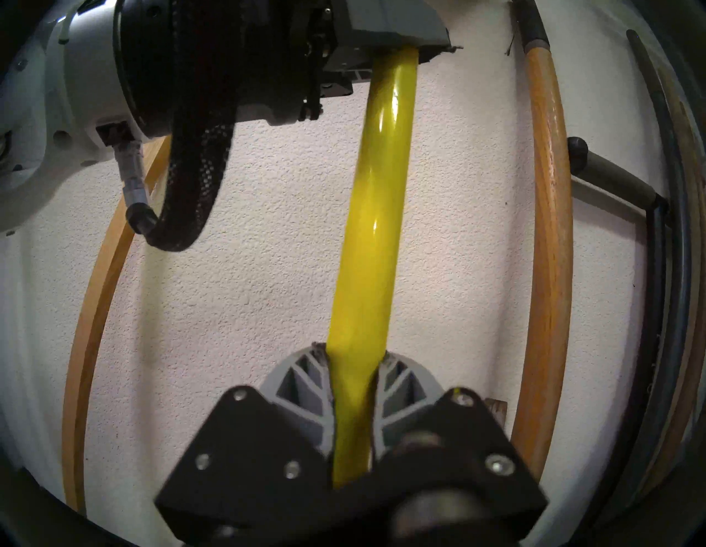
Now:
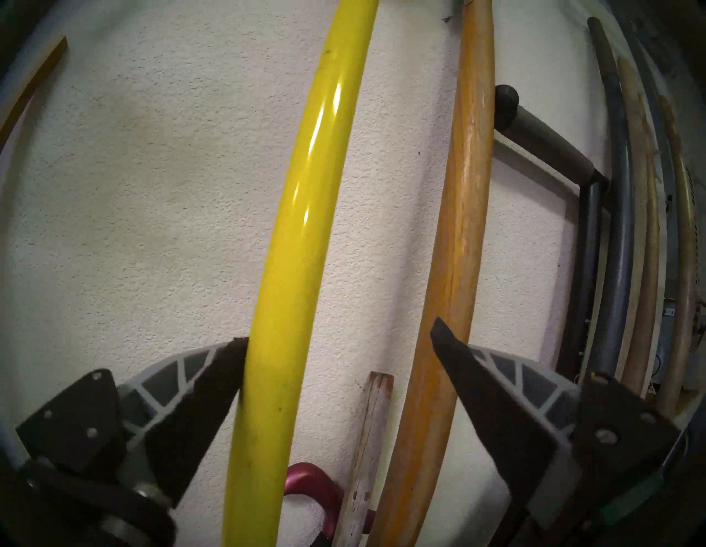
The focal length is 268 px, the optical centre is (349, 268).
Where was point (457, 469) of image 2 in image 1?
[550, 475]
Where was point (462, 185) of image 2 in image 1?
[551, 239]
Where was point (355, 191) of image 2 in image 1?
[456, 244]
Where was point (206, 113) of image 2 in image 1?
[333, 195]
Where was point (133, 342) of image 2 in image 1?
hidden
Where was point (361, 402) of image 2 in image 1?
hidden
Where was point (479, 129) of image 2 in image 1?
[560, 188]
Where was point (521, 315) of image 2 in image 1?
[604, 335]
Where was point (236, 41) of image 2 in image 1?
[345, 128]
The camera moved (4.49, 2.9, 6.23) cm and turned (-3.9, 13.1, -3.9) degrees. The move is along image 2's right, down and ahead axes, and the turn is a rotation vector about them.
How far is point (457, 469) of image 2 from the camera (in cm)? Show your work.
Match in image 1: (550, 475)
Lens distortion: too large to triangulate
Depth ≈ 26.4 cm
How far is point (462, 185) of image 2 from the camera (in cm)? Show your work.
Match in image 1: (551, 239)
Lens distortion: too large to triangulate
Depth ≈ 18.9 cm
